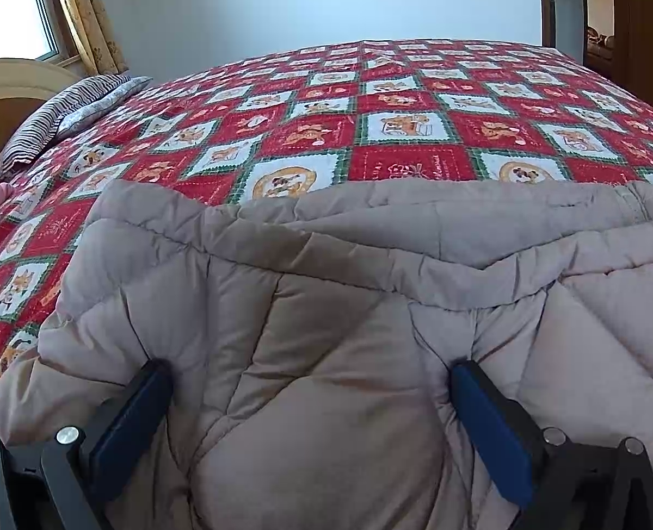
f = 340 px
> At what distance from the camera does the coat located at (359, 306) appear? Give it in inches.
It's 4 inches away.
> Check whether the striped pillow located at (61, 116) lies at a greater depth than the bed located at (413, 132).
yes
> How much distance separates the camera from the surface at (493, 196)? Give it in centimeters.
11 centimeters, roughly.
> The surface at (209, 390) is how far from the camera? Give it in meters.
Maybe 0.10 meters.
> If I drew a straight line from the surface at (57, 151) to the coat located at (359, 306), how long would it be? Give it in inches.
That's roughly 40 inches.
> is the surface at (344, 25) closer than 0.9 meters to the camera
no
